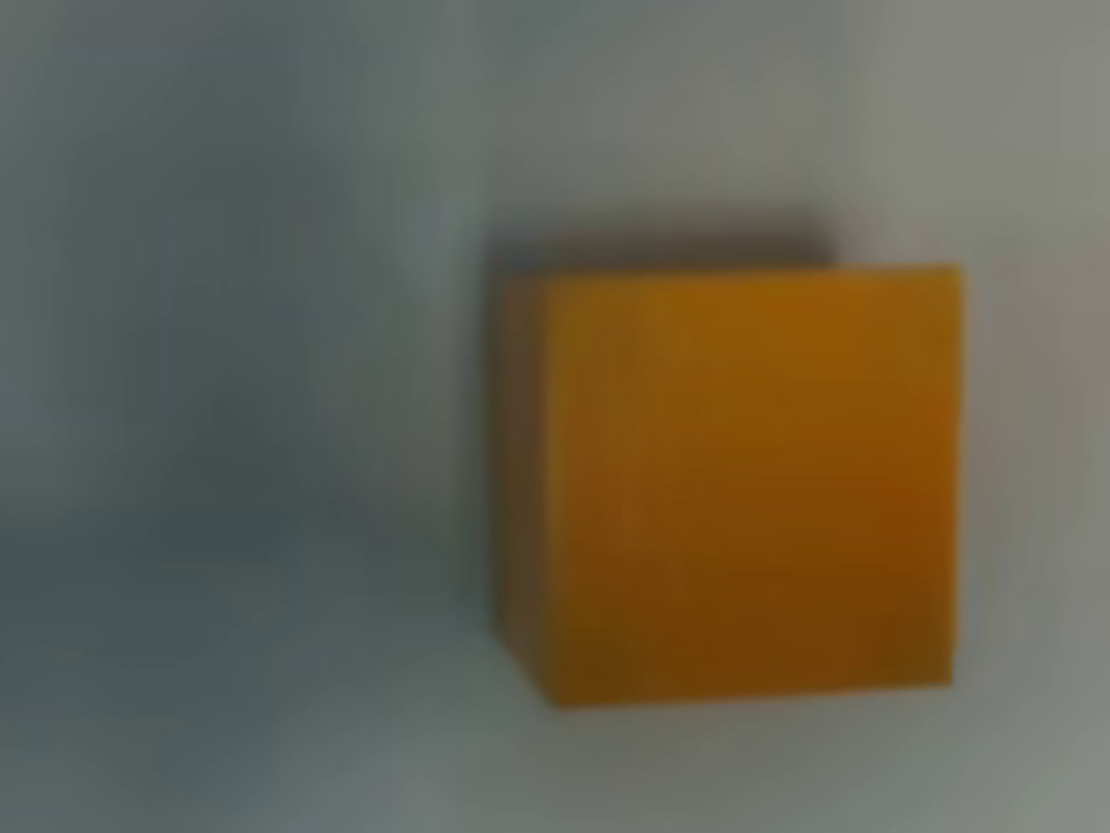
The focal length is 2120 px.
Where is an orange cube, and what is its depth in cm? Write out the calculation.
Position in the image: (740, 484)
Opposite edges: (728, 267), (728, 698)
Apparent size = 698 - 267 = 431 px
Actual size: about 4.7 cm
Distance from the camera = focal length * actual size / apparent size = 2120 * 4.7 / 431 = 23.1 cm
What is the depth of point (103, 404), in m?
0.263
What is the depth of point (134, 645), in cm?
26.5
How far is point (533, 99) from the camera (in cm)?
26.8
